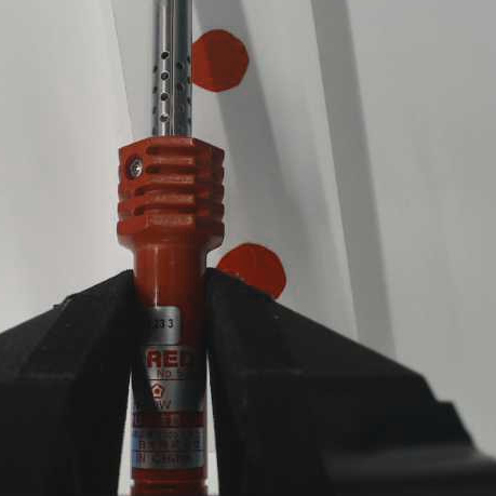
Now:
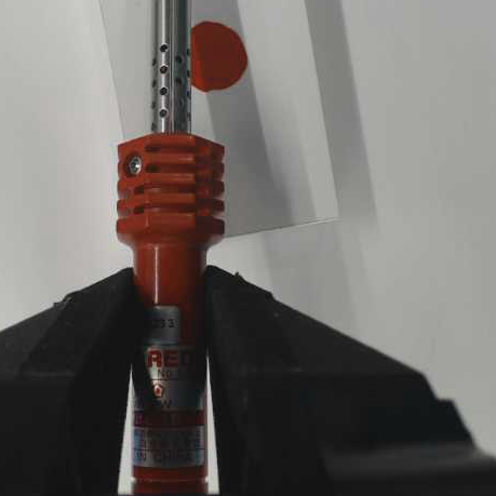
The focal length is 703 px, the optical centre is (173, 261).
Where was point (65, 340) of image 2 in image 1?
on the gripper
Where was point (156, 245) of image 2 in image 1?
moved
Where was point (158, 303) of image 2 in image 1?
moved
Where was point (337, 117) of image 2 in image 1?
[369, 310]
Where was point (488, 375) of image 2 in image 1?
out of view
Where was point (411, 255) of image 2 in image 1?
hidden
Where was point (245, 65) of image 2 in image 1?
[283, 281]
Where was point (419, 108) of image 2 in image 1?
[449, 304]
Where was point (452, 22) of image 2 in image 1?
[483, 222]
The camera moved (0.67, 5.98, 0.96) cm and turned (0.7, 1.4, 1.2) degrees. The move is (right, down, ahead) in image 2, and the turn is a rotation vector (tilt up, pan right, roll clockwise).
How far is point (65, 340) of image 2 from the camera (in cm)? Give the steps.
In image 1: it moves with the camera, so can't triangulate
Estimated depth: about 10.0 cm
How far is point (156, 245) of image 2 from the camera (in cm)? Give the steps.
In image 1: it moved, so can't triangulate
Estimated depth: about 15.1 cm
